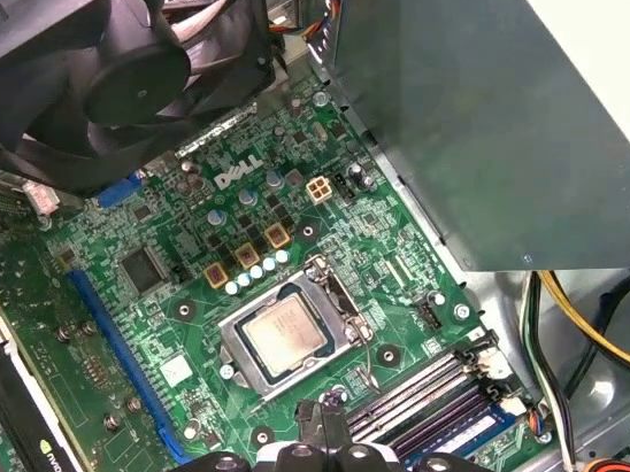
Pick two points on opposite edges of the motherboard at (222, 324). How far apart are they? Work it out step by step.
True span ≈ 18.8 cm
Edge pixels: (34, 377), (442, 264)
Apparent span = √((442 - 34)² + (377 - 264)²) = 423 px
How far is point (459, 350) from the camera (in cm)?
22.7
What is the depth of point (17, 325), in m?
0.17
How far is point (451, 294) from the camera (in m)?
0.23
